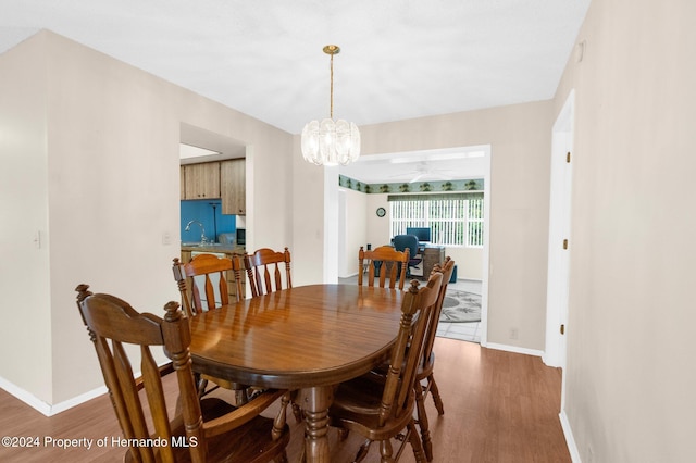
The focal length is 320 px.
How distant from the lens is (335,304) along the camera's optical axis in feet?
6.45

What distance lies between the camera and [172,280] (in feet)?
9.36

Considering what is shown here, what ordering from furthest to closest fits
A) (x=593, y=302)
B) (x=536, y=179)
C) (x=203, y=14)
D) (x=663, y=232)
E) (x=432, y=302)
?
(x=536, y=179) > (x=203, y=14) > (x=593, y=302) > (x=432, y=302) > (x=663, y=232)

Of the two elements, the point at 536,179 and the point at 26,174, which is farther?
the point at 536,179

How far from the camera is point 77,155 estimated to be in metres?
2.21

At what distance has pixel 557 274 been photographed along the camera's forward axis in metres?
2.89

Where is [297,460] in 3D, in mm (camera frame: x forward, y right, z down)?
(1707, -266, 1203)

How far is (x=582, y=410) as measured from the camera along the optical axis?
1.65 meters

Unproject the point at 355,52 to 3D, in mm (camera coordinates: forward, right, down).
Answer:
(2293, 50, -1263)

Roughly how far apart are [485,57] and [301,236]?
290cm

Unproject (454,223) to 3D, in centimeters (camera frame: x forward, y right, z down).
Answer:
(785, 256, -20)

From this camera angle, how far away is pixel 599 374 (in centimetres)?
141

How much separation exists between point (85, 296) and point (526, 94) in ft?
11.4

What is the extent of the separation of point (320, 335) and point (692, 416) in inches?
45.4

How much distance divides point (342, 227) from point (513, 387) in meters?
5.35

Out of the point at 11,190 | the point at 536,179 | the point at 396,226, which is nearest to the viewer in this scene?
the point at 11,190

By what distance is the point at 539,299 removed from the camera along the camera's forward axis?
3.12 meters

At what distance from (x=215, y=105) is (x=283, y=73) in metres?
1.01

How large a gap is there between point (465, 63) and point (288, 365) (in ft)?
8.01

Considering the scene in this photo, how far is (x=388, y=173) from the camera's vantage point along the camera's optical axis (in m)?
6.82

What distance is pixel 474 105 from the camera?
329 centimetres

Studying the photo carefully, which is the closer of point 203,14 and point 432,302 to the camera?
point 432,302

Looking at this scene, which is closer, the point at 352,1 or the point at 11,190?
the point at 352,1
